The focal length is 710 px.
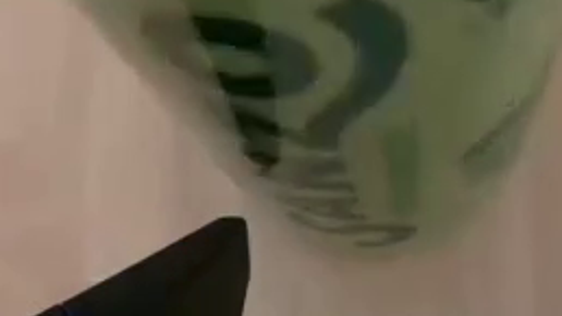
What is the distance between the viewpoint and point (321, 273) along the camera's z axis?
147mm

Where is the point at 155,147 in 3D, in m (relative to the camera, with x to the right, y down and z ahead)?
(-0.034, -0.003, 0.211)

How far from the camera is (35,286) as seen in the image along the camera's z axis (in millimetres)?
205

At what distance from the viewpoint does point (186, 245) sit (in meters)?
0.10

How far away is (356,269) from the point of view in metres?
0.14

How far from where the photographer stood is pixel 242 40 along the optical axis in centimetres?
6.0

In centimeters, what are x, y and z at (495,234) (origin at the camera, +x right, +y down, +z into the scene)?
(4.4, 1.6, 14.0)

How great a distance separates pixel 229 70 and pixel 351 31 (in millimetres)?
13

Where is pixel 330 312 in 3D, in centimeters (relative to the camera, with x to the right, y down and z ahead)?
(1.0, 3.1, 14.4)

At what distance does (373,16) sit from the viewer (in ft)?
0.19

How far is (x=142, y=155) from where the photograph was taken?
0.694 feet

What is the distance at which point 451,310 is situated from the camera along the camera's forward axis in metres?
0.14

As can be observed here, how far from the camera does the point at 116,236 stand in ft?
0.67

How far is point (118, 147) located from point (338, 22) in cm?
16.5
